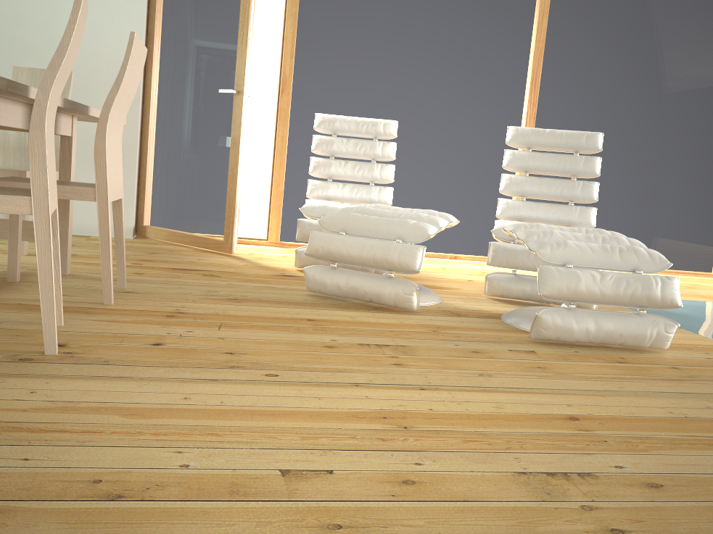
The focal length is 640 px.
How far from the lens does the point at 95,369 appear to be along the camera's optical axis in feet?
5.62

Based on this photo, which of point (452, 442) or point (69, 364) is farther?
point (69, 364)

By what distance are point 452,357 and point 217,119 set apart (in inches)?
98.8

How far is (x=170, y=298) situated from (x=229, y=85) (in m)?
1.79

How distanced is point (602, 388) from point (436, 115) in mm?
3192

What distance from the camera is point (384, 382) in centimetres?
183

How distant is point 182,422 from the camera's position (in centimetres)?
143

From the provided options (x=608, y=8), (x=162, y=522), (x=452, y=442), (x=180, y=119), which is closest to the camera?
(x=162, y=522)

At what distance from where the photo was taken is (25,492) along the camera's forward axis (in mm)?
1081

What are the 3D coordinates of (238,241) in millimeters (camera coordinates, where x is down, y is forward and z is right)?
(-185, 4653, -853)

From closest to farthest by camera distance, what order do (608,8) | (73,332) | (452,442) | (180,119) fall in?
1. (452,442)
2. (73,332)
3. (180,119)
4. (608,8)

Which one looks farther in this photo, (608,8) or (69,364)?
(608,8)

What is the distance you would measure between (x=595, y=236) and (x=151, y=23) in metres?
3.23

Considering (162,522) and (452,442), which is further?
(452,442)

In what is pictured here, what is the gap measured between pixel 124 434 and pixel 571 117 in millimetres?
4508

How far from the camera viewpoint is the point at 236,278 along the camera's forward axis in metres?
3.25

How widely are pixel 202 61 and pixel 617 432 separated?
339cm

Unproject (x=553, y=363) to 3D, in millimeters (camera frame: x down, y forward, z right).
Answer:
(330, 2218, 675)

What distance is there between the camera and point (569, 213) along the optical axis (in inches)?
147

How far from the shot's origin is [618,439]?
158 centimetres

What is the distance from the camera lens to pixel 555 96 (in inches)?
195

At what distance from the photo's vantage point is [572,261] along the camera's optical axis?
2.53m

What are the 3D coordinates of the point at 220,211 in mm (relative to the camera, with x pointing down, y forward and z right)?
(-353, 4042, -861)
